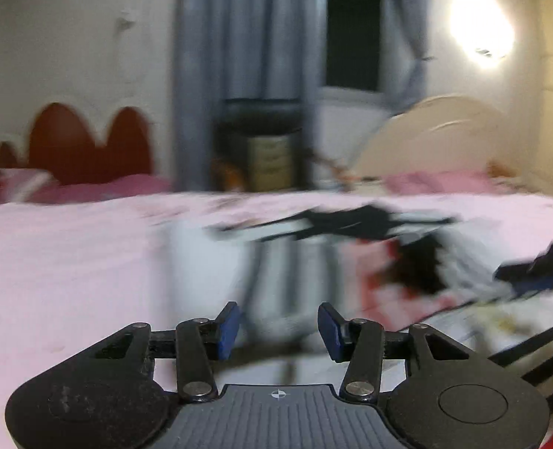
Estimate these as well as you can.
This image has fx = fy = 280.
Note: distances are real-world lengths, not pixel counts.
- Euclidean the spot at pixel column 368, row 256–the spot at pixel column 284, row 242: 103 mm
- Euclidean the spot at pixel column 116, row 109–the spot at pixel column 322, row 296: 1575 mm
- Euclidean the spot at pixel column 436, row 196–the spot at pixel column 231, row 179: 752 mm
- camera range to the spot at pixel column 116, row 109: 1283 mm
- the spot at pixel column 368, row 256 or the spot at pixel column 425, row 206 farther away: the spot at pixel column 425, row 206
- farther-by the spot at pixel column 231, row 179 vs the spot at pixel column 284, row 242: 722 mm
